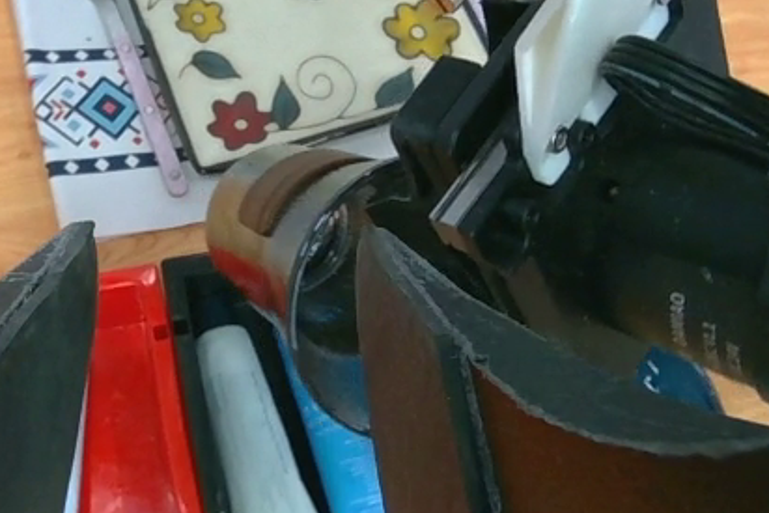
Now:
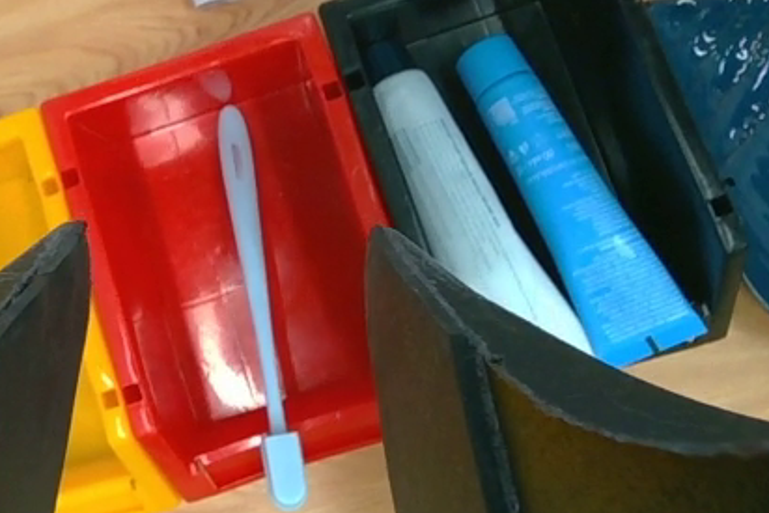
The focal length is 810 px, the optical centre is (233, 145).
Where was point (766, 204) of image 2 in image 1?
hidden
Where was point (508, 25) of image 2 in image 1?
[320, 299]
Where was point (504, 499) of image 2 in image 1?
on the gripper
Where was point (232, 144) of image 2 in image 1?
hidden
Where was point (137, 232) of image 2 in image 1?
out of view
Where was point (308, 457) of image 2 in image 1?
out of view
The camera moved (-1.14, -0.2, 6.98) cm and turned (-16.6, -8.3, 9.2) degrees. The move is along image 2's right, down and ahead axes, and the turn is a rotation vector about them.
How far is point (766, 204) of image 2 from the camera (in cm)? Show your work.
Match in image 1: hidden, so can't triangulate
Estimated depth ≈ 34.5 cm
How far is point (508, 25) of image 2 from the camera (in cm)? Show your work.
Match in image 1: (320, 299)
Lens distortion: small
Without the rotation = (320, 299) rotated by (16.6, 8.3, -9.2) degrees = (445, 38)
Parallax in x = 445 - 508 = -63 px
Pixels from centre = 445 - 233 = 212 px
Depth = (focal length * move right - pixels from centre * move ahead) / parallax = (810 * (-1.14) - 212 * 6.98) / (-63) = (-923.4 - 1479.76) / (-63) = -2403.16 / (-63) = 38.1 cm
